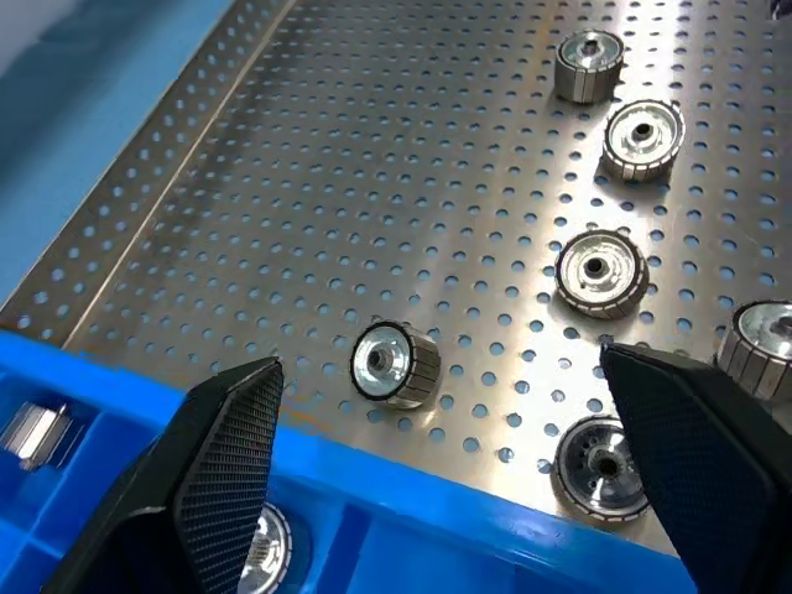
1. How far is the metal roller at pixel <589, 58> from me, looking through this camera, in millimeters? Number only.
294
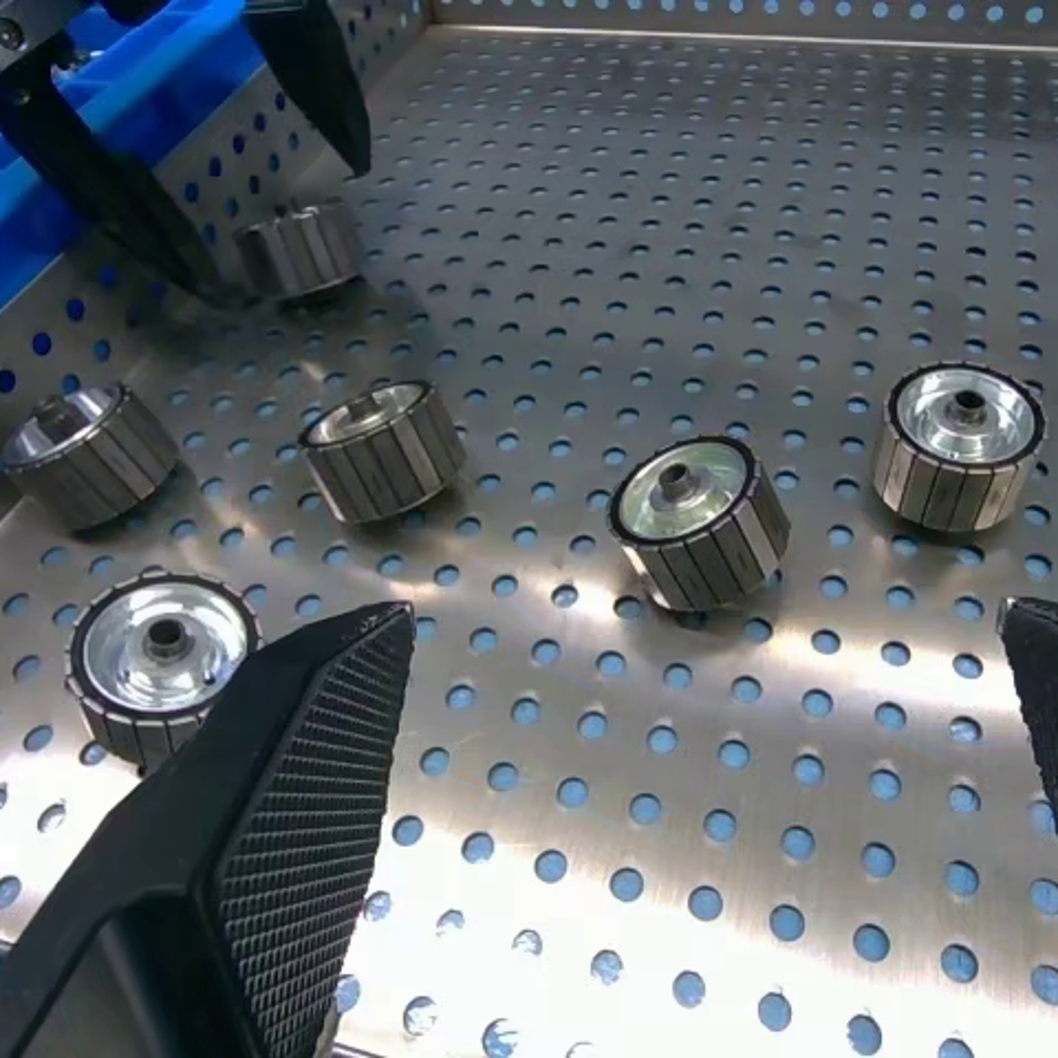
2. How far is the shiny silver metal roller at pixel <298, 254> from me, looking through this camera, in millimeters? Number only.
296
